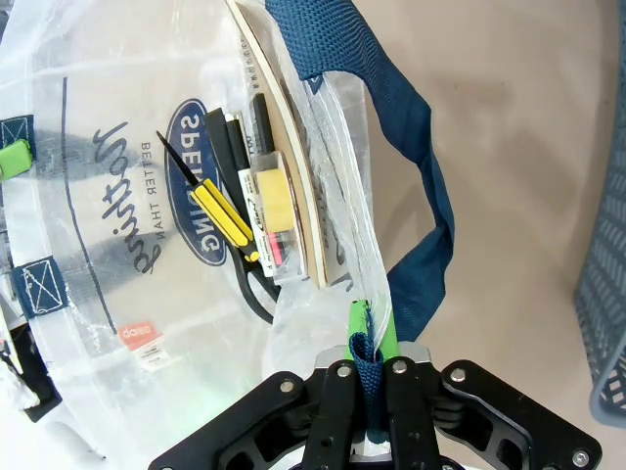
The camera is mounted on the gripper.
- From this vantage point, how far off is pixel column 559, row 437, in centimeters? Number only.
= 6.3
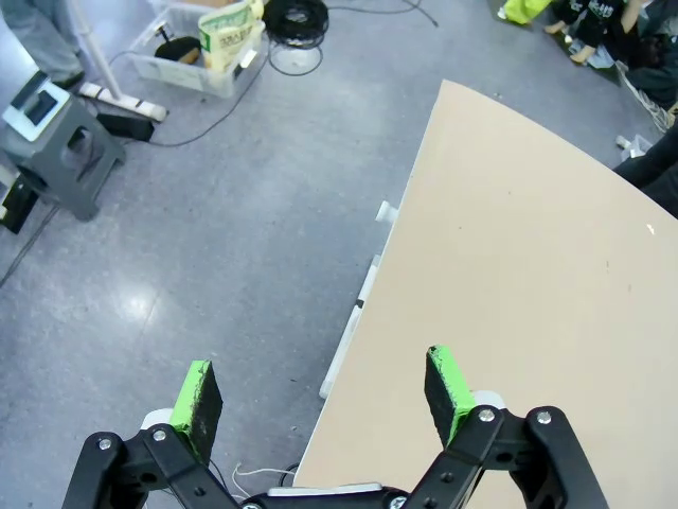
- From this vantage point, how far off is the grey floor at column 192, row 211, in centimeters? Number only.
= 138.6
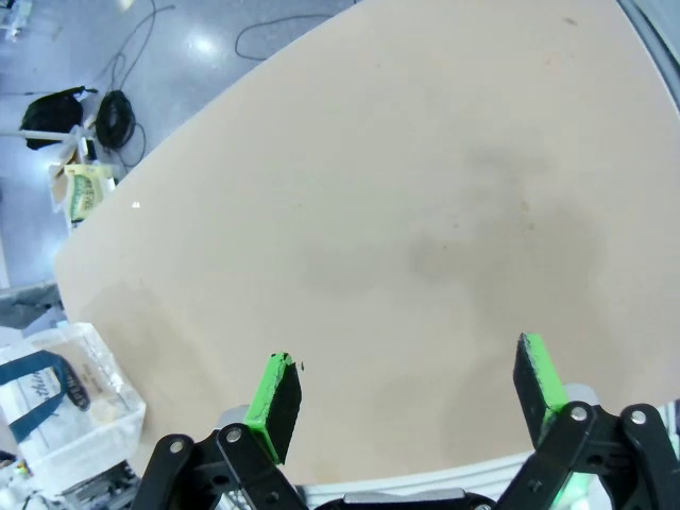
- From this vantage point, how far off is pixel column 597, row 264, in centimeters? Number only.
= 35.3
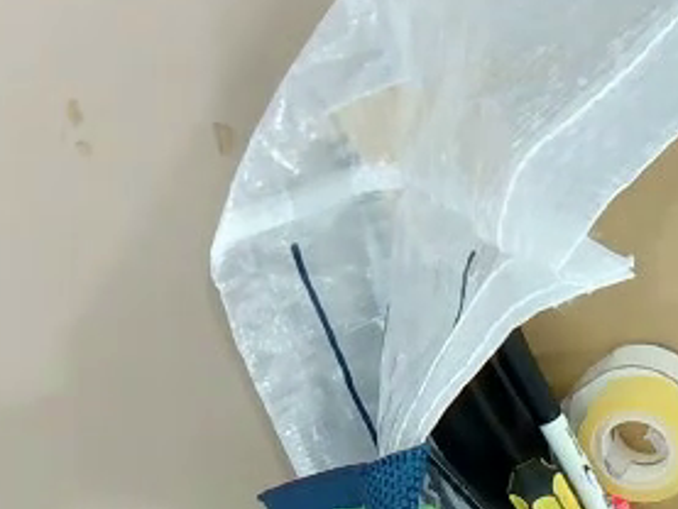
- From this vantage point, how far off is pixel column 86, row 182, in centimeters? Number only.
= 34.0
